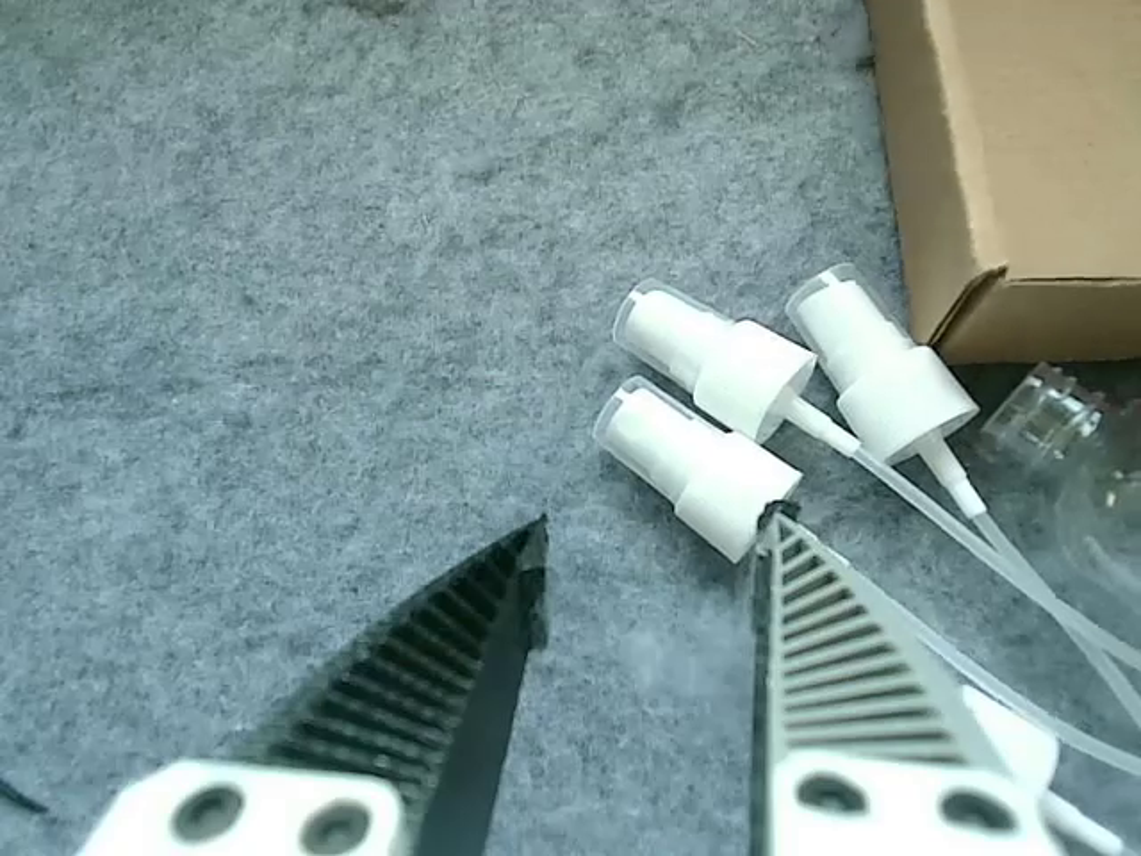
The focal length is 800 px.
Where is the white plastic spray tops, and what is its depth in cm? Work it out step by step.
Position in the image: (714, 366)
Opposite edges: (620, 314), (830, 419)
Size in pixels = sqrt((830 - 620)^2 + (419 - 314)^2) = 235 px
True size: about 4.9 cm
Distance from the camera = focal length * true size / size in pixels = 800 * 4.9 / 235 = 16.7 cm
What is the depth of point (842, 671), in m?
0.092
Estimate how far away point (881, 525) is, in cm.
17.1
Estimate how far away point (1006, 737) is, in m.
0.139
